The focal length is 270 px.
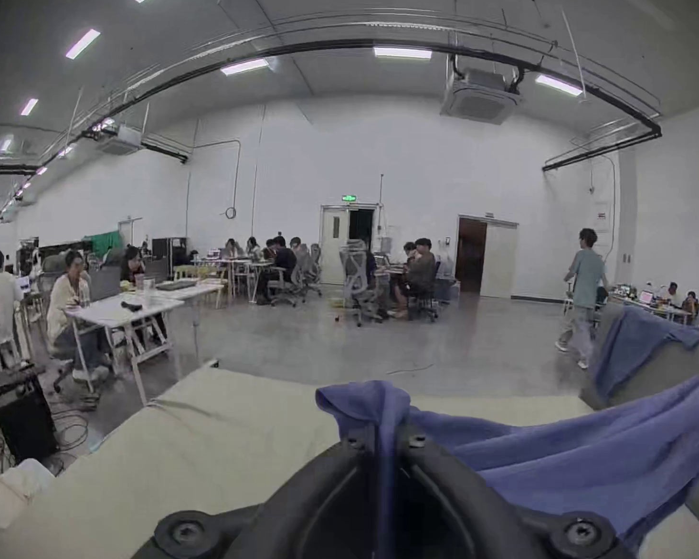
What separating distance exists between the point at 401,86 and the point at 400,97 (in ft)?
1.394

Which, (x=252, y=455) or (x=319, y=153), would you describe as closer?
(x=252, y=455)

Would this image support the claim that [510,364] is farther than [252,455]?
Yes

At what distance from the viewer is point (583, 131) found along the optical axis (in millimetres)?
5144

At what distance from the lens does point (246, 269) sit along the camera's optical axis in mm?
5113

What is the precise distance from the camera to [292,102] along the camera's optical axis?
21.735ft

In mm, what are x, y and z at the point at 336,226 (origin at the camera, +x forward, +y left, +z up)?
(6888, 347, 1368)

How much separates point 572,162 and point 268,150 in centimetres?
772.0

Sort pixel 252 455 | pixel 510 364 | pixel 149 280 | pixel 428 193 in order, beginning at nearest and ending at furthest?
pixel 252 455 → pixel 149 280 → pixel 510 364 → pixel 428 193

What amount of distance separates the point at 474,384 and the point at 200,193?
8.485 m

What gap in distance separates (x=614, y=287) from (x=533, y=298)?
112.54 inches

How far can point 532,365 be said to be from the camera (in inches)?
95.67

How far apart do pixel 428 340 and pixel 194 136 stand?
8.939m

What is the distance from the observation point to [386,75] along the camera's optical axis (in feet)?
17.567

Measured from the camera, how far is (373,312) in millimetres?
4005

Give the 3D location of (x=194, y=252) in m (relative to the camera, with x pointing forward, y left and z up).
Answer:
(7.547, 4.773, 0.908)

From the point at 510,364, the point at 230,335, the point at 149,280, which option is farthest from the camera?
the point at 230,335

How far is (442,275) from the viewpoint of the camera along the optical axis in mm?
6038

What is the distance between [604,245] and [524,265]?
2.470 m

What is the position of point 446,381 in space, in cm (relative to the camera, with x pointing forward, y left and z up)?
(217.2, -84.8, -89.7)

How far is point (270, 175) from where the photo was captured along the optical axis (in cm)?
695.6

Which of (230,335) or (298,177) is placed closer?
(230,335)

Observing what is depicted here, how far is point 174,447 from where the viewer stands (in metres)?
0.653
